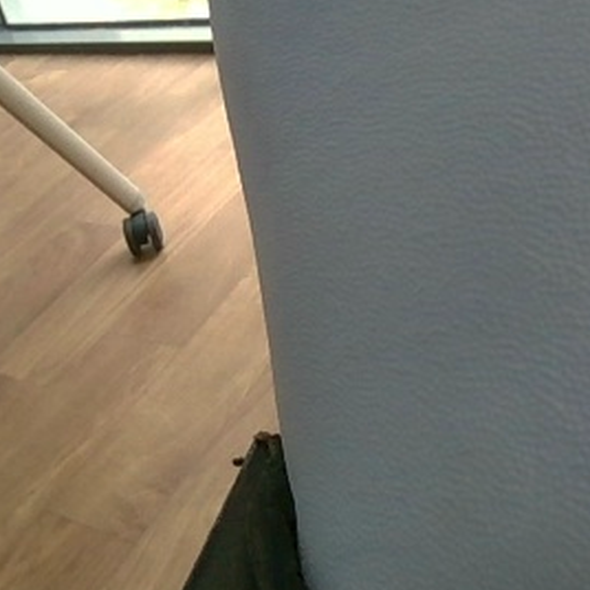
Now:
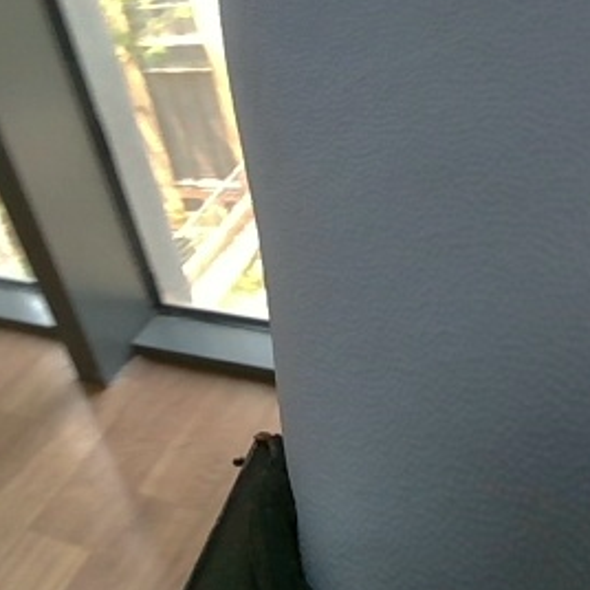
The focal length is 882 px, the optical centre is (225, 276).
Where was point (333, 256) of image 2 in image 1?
moved
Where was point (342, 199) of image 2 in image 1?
moved
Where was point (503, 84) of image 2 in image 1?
moved
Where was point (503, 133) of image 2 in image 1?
moved
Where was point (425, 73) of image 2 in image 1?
moved
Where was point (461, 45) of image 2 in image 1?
moved
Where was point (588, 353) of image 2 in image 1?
moved
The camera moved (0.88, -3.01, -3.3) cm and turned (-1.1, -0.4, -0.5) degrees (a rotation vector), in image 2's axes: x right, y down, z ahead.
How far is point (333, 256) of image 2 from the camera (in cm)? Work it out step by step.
Same point in image 1: it moved, so can't triangulate
Depth ≈ 7.6 cm
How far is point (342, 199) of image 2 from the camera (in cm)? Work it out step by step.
Same point in image 1: it moved, so can't triangulate
Depth ≈ 7.5 cm
